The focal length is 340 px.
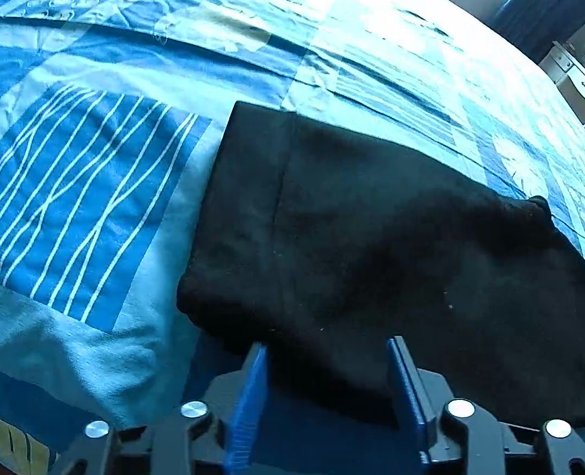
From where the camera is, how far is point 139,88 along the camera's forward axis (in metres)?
0.22

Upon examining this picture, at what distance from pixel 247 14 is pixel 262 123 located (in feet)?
0.86

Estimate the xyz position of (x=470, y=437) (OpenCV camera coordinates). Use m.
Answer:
(0.038, 0.044, 0.056)

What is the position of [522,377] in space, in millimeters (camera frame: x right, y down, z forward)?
(155, 94, 175)

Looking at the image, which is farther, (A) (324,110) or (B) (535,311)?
(A) (324,110)

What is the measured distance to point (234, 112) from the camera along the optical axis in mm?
189

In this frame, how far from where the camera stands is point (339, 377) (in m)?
0.14

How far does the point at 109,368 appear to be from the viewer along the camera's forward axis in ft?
0.42

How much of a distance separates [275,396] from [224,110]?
19.6cm

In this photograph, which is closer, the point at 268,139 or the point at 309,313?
the point at 309,313

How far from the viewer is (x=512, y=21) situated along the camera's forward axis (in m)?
2.00

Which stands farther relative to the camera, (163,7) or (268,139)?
(163,7)

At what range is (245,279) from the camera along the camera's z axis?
144 millimetres

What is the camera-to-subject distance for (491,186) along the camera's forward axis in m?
0.31

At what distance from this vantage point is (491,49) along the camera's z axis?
2.678 ft

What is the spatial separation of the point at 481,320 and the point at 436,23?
821 millimetres

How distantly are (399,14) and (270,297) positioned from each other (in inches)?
27.85
